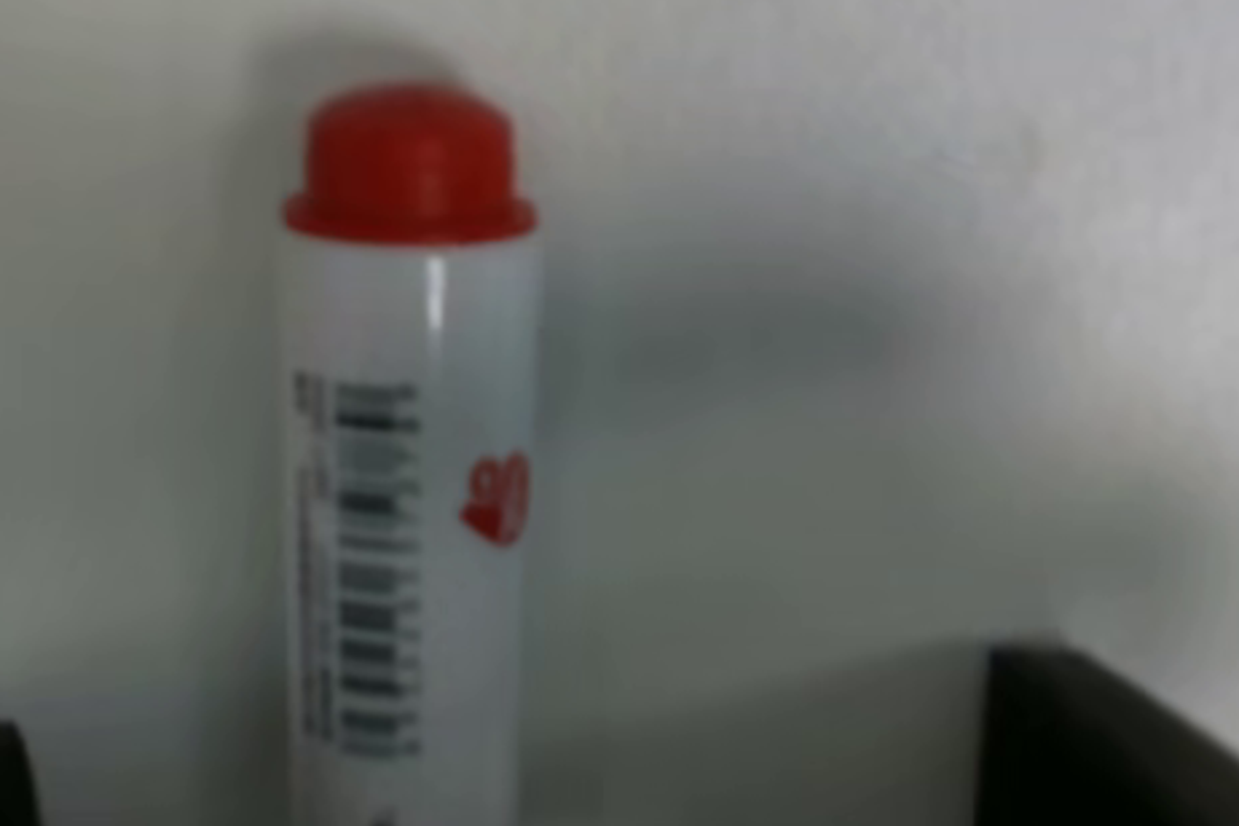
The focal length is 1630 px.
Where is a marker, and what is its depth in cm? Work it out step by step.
Pixel: (414, 256)
Edges: (290, 592), (521, 592)
Apparent span = 521 − 290 = 231 px
True span ≈ 1.4 cm
Distance = focal length × true span / apparent span = 1630 × 1.4 / 231 = 9.9 cm
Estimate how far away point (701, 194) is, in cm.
10.7
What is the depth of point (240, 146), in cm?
10.7
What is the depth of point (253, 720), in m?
0.119
